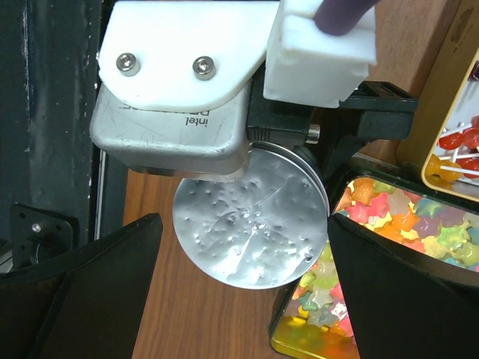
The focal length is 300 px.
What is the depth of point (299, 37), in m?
0.054
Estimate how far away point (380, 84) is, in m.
0.136
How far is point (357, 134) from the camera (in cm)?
12.5
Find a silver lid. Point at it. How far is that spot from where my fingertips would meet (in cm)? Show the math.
Where the fingertips would meet: pixel (242, 219), depth: about 14.9 cm
Silver lid: pixel (253, 232), depth: about 16.1 cm
Forward = object depth - fingertip depth = 16.1 - 14.9 = 1.2 cm
Right of the fingertips: about 0.6 cm
Down from the fingertips: about 0.8 cm
Total distance = sqrt(forward^2 + right^2 + down^2) = sqrt(1.2^2 + 0.6^2 + 0.8^2) = 1.6 cm
